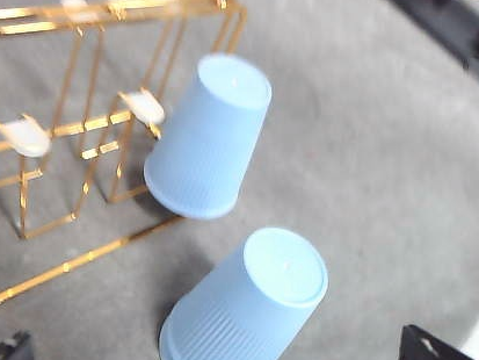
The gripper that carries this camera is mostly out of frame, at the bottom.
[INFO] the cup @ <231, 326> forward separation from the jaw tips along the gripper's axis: 16.9 centimetres
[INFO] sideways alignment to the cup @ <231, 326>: Right: 0.7 centimetres
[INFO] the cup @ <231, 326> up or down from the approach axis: Down
